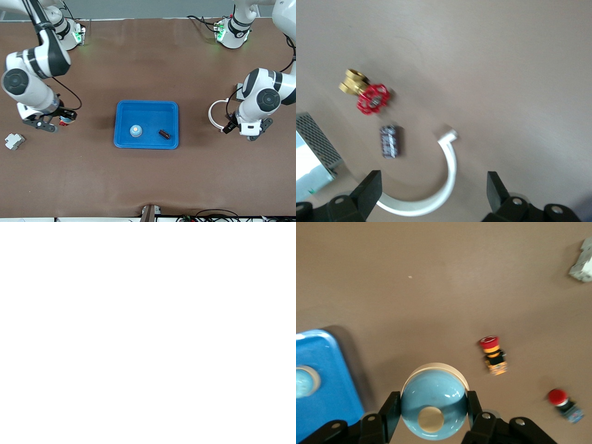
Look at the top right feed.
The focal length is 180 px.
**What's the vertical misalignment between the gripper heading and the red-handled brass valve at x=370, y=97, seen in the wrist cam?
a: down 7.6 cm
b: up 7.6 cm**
b

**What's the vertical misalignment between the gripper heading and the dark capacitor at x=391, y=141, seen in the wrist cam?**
Up 1.0 cm.

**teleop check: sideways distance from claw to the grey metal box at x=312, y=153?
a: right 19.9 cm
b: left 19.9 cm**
b

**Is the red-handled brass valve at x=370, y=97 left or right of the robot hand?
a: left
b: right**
a

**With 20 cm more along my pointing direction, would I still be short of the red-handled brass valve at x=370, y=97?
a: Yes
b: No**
b

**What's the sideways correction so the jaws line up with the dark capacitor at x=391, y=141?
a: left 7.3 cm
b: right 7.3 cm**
a

